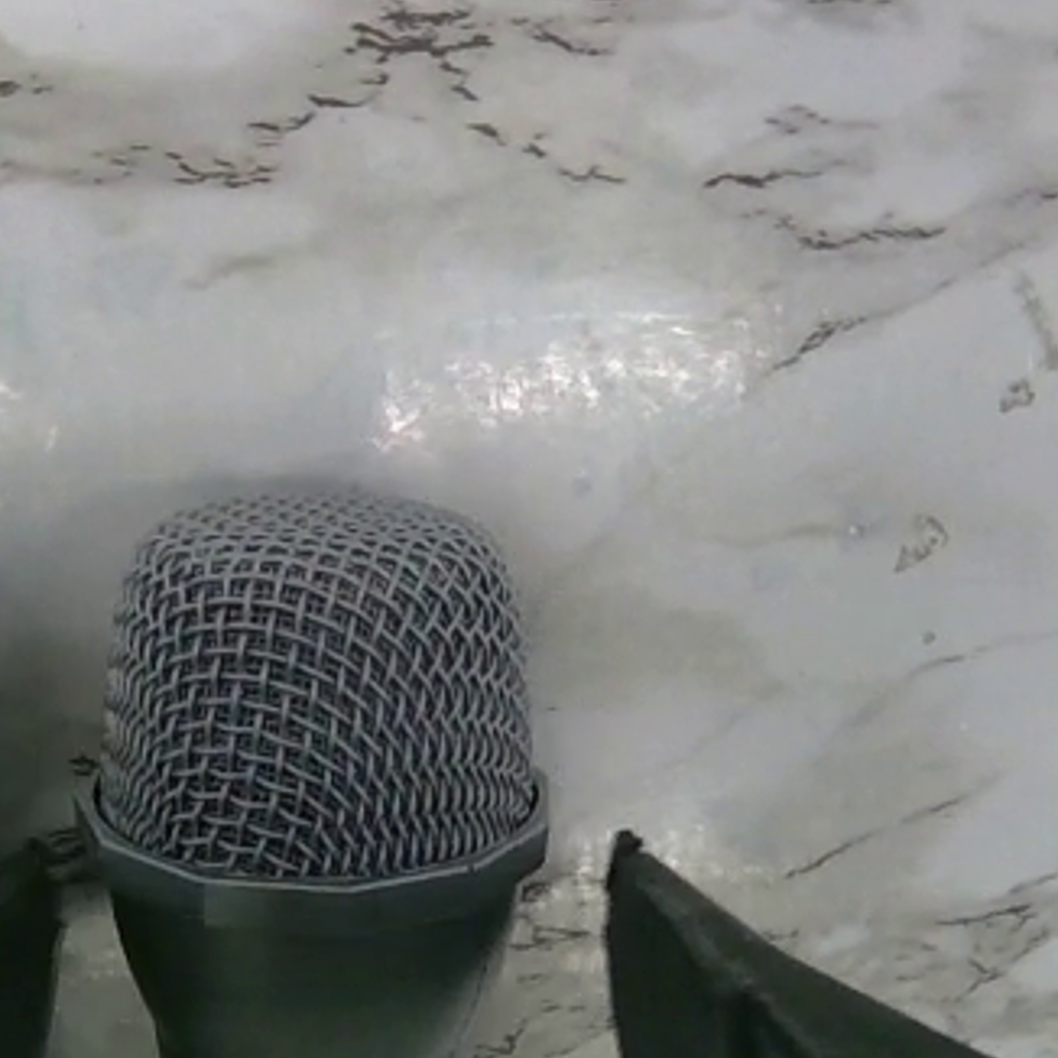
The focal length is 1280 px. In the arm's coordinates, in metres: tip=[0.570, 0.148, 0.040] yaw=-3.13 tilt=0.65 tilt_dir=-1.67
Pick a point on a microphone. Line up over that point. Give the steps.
Microphone: at (313, 744)
Spot straight below the gripper: (329, 882)
Error right in the picture ≈ -0.002 m
Error up in the picture ≈ 0.023 m
Picture right, in the arm's axes = (cos(yaw), sin(yaw)) = (cos(-3.13), sin(-3.13)) = (-1.000, -0.012)
Picture up, in the arm's axes = (-sin(yaw), cos(yaw)) = (0.012, -1.000)
Move = error right × picture right + error up × picture up = -0.002 × (-1.000, -0.012) + 0.023 × (0.012, -1.000) = (0.002, -0.023) m
New position = tip + move = (0.570, 0.148) + (0.002, -0.023) = (0.572, 0.125) m
Distance to move = √(0.002² + (-0.023)²) = 0.023 m
Already lined up (within 0.02 m)? 0.023 ≥ 0.02, so no
